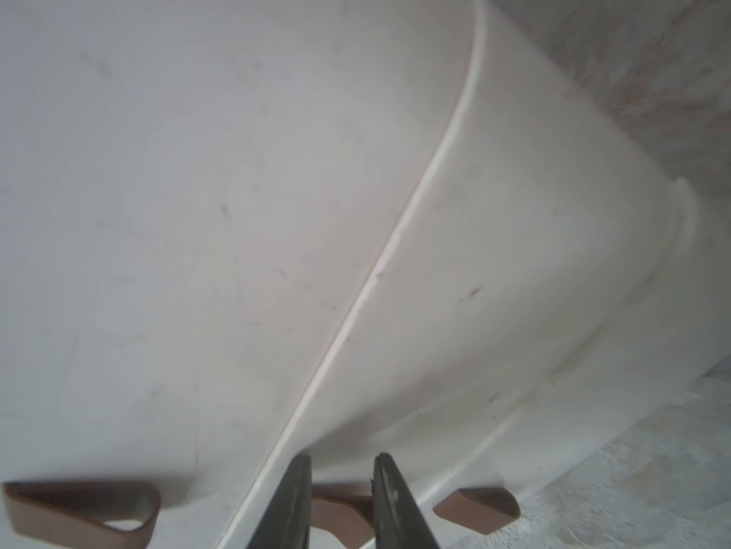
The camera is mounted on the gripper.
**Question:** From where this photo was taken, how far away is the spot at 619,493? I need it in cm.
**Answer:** 14.3

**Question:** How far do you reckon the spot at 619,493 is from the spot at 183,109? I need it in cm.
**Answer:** 20.5

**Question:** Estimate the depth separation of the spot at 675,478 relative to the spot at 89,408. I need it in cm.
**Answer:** 7.4

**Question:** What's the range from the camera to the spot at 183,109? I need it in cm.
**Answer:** 3.7

